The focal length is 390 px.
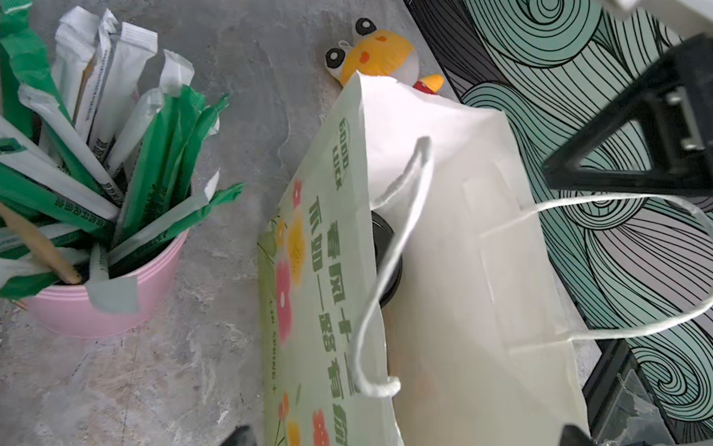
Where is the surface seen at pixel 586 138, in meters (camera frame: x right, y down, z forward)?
(0.120, -0.041, 0.187)

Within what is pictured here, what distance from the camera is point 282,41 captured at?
53.7 centimetres

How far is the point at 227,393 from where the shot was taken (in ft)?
1.216

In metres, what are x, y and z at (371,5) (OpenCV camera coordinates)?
(0.029, -0.341, 0.649)

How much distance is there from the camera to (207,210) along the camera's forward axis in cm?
22.8

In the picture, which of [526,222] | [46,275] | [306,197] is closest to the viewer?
[46,275]

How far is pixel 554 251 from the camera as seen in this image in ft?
2.343

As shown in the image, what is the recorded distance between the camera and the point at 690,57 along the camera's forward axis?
0.150 metres

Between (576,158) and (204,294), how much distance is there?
339 mm

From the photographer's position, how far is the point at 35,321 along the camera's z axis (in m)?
0.335

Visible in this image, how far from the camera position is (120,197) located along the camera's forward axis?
0.283 meters

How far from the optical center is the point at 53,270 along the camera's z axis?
0.201 m

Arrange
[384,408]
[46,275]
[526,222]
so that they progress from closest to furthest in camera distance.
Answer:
1. [384,408]
2. [46,275]
3. [526,222]

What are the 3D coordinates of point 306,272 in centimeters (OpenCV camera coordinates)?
(-3.1, 3.1, 26.4)

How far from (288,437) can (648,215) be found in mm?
609

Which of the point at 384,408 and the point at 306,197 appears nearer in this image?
the point at 384,408

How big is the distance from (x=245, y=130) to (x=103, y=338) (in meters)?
0.237

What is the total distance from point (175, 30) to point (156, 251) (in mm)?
318

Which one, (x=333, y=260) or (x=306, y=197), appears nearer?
(x=333, y=260)

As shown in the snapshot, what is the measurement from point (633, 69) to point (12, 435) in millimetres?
766

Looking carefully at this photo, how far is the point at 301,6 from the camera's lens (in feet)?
1.881

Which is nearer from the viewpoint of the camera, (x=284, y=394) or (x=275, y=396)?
(x=284, y=394)

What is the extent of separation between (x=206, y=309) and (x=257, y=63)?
291 millimetres
